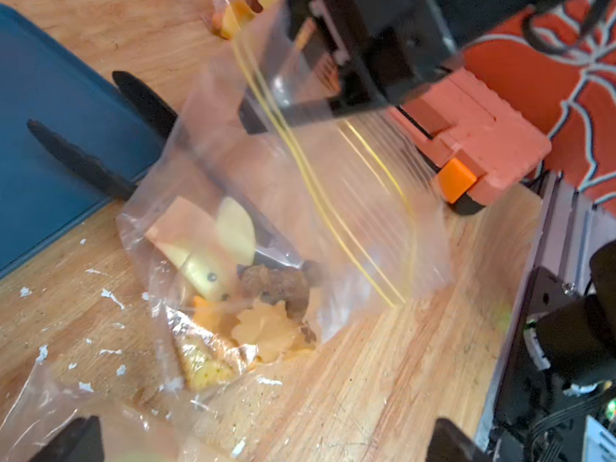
the point at (322, 11) depth: 14 centimeters.
the point at (161, 27) depth: 45 centimeters.
the point at (602, 93) depth: 52 centimeters.
the point at (481, 222) depth: 46 centimeters.
the point at (148, 368) depth: 23 centimeters.
the point at (143, 334) depth: 24 centimeters.
viewer distance to the point at (484, 170): 41 centimeters.
